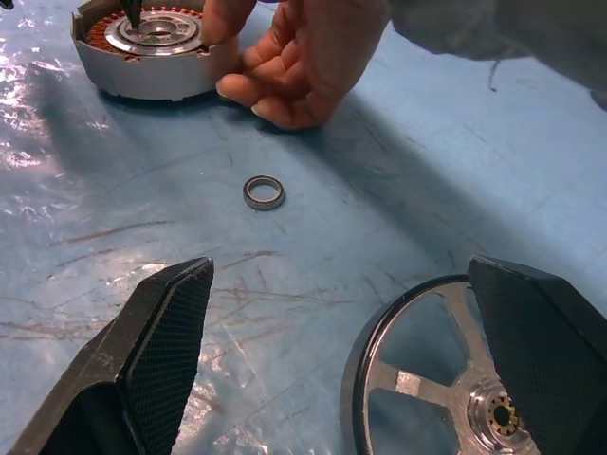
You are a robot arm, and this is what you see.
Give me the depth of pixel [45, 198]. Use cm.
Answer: 17.3cm.
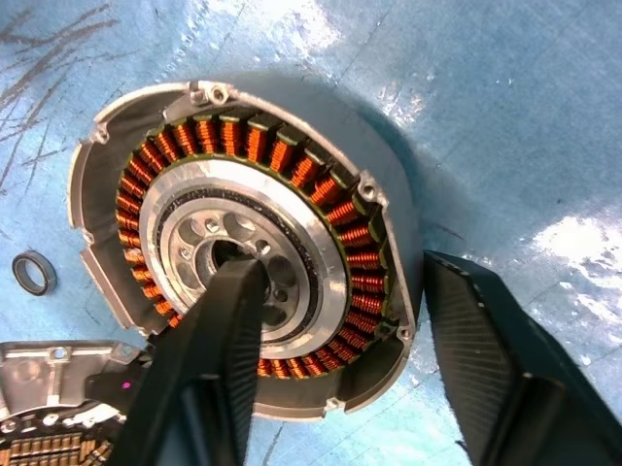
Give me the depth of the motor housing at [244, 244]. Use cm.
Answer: 9.7cm.
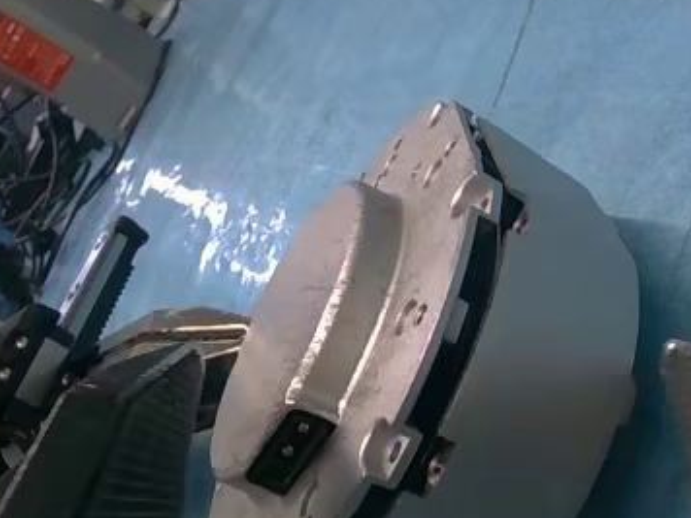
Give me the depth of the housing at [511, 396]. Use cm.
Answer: 10.1cm.
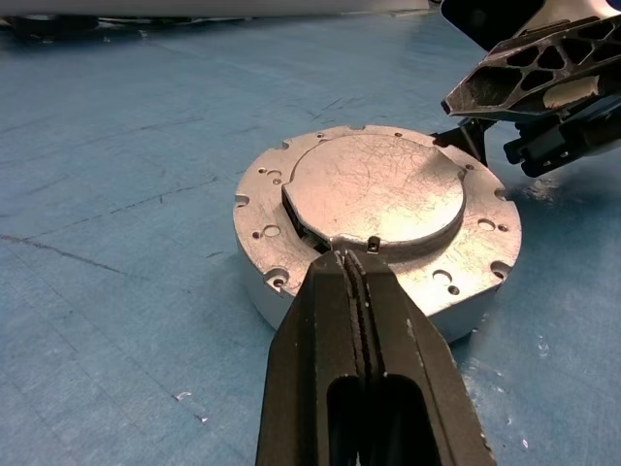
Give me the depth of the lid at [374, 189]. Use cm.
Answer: 13.0cm.
